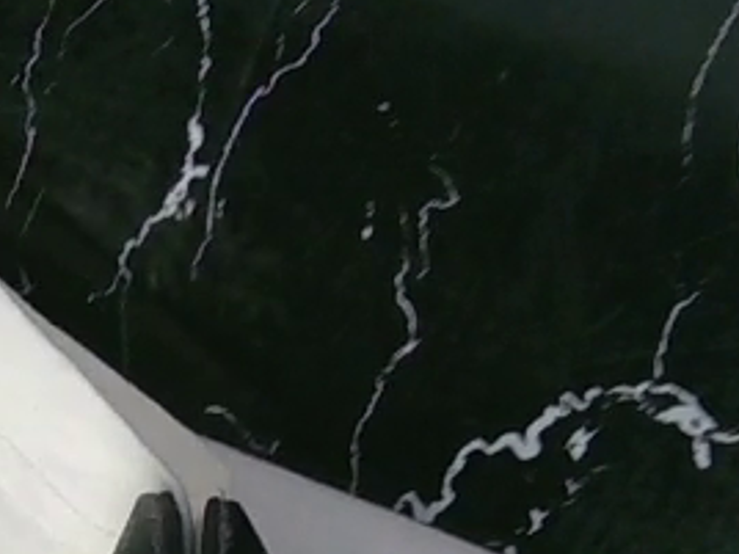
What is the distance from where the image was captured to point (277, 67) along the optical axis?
172 millimetres

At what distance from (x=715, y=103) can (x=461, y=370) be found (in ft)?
0.173

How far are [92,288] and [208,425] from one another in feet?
0.098

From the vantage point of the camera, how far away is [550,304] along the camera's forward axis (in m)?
0.169

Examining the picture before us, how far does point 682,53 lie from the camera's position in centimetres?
16.8

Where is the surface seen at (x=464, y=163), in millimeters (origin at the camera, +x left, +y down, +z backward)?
(-14, -17, -170)

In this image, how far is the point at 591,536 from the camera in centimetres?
17.0

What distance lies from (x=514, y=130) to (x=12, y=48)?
3.21 inches

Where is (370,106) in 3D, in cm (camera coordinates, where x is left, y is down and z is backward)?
(0.0, -2.6, -17.1)

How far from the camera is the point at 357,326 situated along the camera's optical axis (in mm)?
172

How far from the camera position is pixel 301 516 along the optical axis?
0.168 meters

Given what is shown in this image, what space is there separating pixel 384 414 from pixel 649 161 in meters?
0.054

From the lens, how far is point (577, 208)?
0.169m

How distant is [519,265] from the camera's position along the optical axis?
0.170 meters

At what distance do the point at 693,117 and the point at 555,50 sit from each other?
22 mm

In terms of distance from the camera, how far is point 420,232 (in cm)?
17.1

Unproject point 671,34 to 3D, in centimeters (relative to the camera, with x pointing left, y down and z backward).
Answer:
(-4.3, -3.5, -16.8)
